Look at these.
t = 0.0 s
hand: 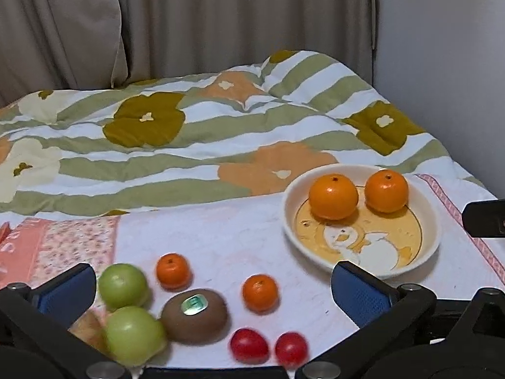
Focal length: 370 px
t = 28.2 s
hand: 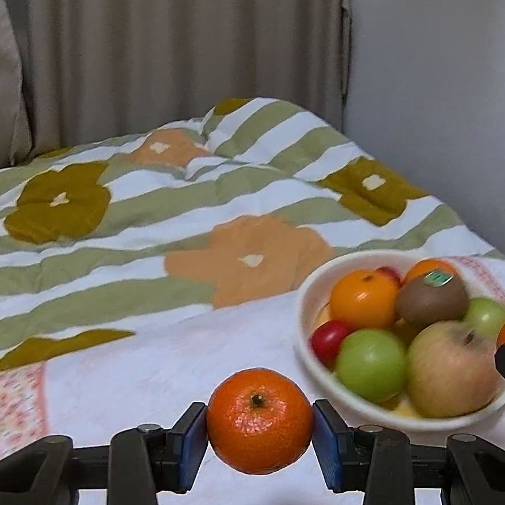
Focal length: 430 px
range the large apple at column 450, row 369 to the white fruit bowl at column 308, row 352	10 cm
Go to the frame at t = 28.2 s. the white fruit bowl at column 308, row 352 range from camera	31 cm
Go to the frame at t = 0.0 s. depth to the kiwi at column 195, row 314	32 cm
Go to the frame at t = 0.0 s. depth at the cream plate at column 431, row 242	36 cm
